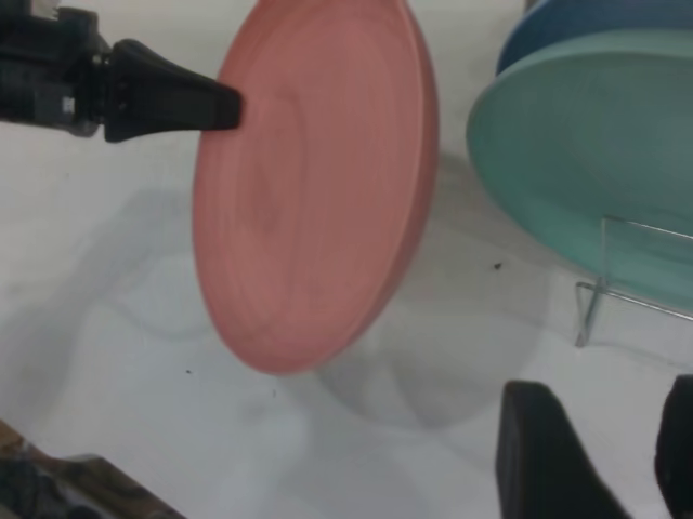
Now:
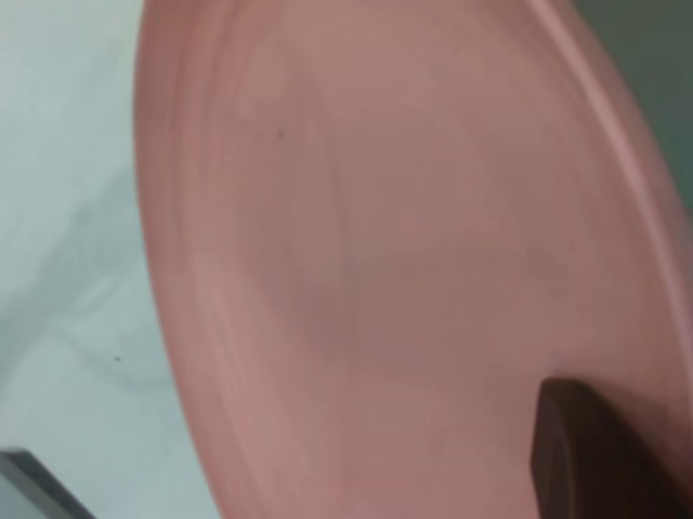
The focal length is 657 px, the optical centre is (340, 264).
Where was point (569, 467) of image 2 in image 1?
on the gripper
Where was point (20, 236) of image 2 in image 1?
[80, 267]
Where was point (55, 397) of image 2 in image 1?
[124, 407]
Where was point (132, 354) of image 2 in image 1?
[201, 367]
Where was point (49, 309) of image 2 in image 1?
[114, 331]
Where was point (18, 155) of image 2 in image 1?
[76, 196]
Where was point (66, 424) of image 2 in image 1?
[137, 429]
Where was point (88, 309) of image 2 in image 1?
[154, 330]
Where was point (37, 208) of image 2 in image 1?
[98, 242]
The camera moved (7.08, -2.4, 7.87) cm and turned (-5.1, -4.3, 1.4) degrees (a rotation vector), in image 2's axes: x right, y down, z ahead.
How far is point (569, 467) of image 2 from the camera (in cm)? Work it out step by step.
Match in image 1: it moves with the camera, so can't triangulate
Depth by eye ~ 9.7 cm
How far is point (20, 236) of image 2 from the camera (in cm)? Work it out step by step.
Match in image 1: (80, 267)
Lens distortion: small
Corrected for the turn = (80, 267) rotated by (5.1, 4.3, -1.4) degrees = (134, 215)
Shift in x = 134 - 20 = 114 px
Pixels from centre = 134 - 340 = -206 px
Depth = (focal length * move right - pixels from centre * move ahead) / shift = (657 * 7.08 - (-206) * 7.87) / 114 = (4651.56 - (-1621.22)) / 114 = 6272.78 / 114 = 55.0 cm
